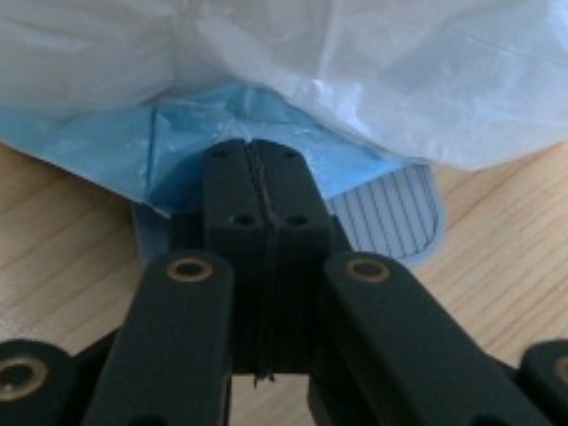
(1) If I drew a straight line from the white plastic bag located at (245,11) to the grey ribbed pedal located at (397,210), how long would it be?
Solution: Just about 5.9cm.
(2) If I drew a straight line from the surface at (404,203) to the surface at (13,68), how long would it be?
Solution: Just about 8.3cm.
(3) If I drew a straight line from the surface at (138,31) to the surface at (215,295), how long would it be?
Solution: Just about 4.0cm.
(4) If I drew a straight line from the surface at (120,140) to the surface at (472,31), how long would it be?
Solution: Just about 5.8cm.
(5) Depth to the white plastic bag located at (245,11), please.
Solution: About 7.8cm from the camera.
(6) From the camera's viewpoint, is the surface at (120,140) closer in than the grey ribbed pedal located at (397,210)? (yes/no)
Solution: Yes
